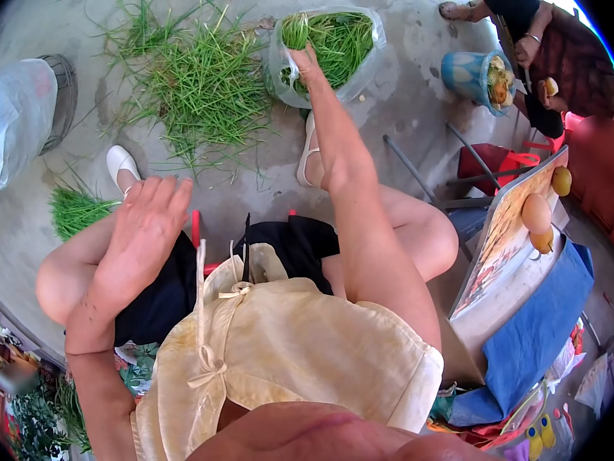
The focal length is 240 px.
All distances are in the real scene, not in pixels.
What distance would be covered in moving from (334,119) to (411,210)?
211 millimetres

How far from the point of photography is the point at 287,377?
6.65 inches

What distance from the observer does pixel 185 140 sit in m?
0.548

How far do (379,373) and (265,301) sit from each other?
0.155 meters

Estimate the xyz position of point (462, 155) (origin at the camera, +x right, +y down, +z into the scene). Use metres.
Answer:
(0.671, -0.310, 0.811)

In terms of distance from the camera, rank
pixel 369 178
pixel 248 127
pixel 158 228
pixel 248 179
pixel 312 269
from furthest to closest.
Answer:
pixel 248 179 > pixel 248 127 > pixel 312 269 > pixel 369 178 > pixel 158 228

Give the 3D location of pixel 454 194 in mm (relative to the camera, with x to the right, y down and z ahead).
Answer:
(771, -181, 1040)

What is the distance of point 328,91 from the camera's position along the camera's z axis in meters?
0.391

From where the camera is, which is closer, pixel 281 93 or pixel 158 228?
pixel 158 228

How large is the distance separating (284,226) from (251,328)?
0.378 m

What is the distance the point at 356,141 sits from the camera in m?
0.359

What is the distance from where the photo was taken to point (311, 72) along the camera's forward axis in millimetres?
388

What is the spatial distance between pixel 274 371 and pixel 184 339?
13.8cm

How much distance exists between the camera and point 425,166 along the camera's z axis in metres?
0.853

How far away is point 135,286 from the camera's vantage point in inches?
7.50

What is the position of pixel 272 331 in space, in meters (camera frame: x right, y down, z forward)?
(-0.034, 0.102, 0.220)

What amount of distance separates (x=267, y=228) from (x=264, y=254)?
4.66 inches

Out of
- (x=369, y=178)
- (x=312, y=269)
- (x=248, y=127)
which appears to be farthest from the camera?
(x=248, y=127)

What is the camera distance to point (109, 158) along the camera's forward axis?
461mm

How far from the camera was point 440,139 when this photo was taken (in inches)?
31.37

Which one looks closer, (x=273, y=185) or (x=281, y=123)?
(x=281, y=123)

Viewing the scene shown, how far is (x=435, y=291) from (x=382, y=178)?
0.462 meters

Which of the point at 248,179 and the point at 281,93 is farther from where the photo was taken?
the point at 248,179
